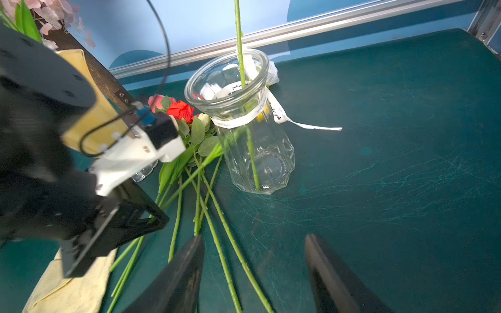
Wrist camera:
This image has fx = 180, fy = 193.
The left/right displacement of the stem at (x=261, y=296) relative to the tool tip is 0.5 in to the right.
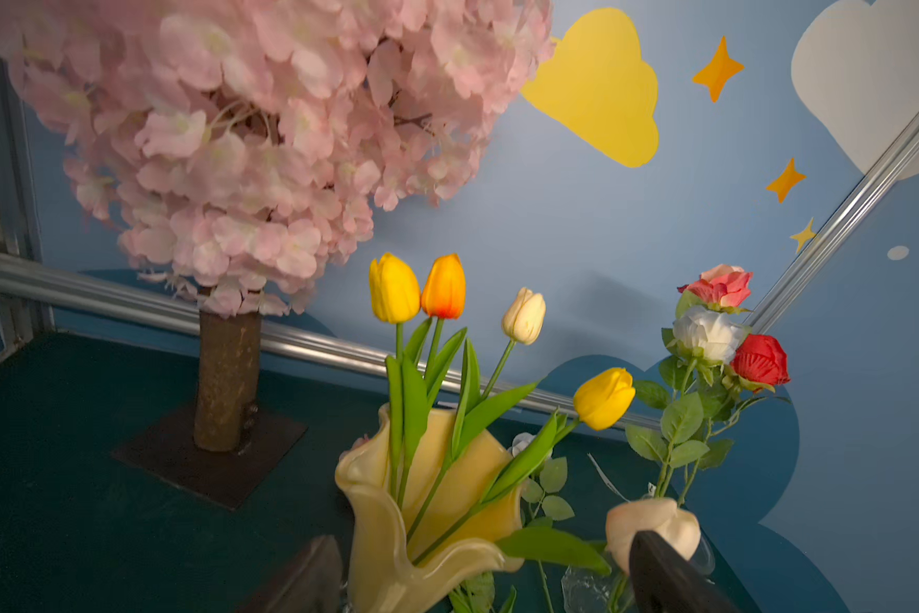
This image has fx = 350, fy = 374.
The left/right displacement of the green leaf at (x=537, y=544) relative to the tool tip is 1.2 in to the right.
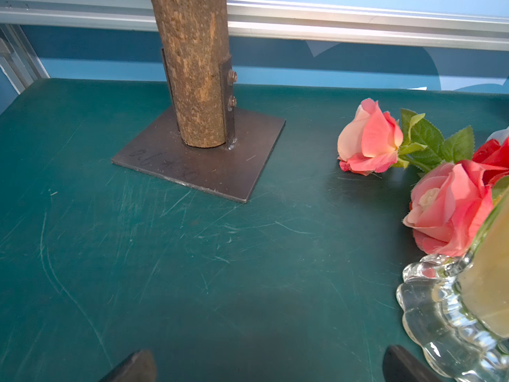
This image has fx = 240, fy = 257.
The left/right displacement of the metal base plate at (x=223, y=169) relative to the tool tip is 1.8 in to the left.
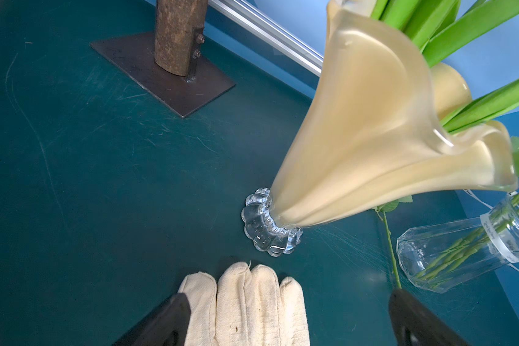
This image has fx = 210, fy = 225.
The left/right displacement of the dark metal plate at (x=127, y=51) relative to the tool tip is 8.8 in to the left.
